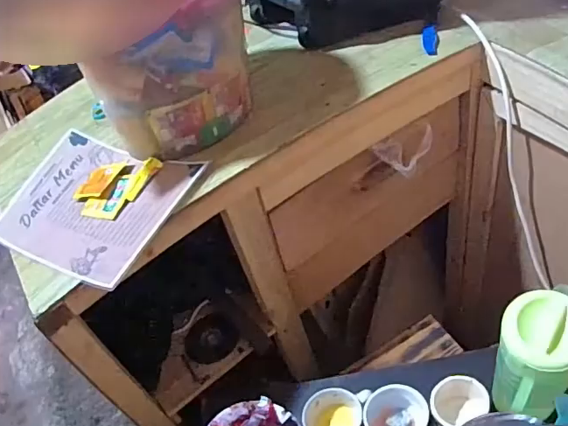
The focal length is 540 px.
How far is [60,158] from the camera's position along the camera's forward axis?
81.5 cm

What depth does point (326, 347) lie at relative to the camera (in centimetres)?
106.5

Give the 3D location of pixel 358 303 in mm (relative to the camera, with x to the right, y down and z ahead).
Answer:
(152, 186, 1089)

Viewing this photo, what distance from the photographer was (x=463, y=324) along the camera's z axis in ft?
4.40

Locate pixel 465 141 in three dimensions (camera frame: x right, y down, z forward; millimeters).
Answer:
(338, -142, 980)

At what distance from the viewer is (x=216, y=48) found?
0.68 m

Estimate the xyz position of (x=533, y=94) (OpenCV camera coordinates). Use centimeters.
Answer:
(40.1, -21.0, 81.8)

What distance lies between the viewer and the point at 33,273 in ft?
2.19

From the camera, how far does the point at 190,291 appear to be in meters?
0.99

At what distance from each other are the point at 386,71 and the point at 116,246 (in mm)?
463

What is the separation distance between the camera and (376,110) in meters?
0.79

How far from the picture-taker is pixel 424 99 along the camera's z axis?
832mm

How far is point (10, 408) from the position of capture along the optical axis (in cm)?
185.9
